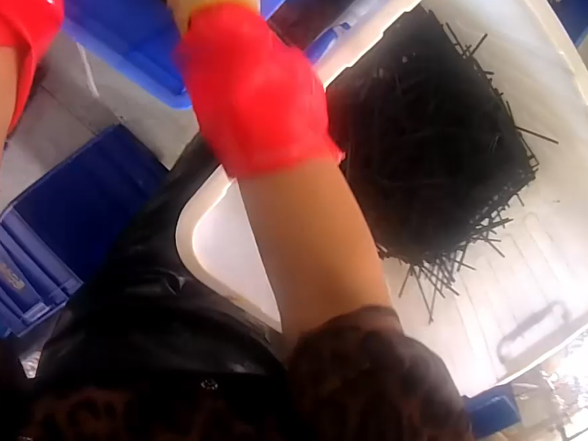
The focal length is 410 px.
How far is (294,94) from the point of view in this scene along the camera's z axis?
0.244 meters

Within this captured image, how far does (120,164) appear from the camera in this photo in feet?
3.061

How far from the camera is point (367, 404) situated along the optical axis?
20.0 centimetres

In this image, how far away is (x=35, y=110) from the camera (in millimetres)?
1054

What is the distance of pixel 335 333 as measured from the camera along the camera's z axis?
234 millimetres

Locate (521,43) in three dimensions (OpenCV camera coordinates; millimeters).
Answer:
(316, -218, 442)

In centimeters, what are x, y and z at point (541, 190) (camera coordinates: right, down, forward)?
(58.5, -4.9, 81.9)

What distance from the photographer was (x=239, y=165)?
0.270 metres

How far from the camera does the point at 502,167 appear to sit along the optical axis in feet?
2.768

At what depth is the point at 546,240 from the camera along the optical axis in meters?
0.772

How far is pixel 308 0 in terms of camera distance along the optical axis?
86.7cm
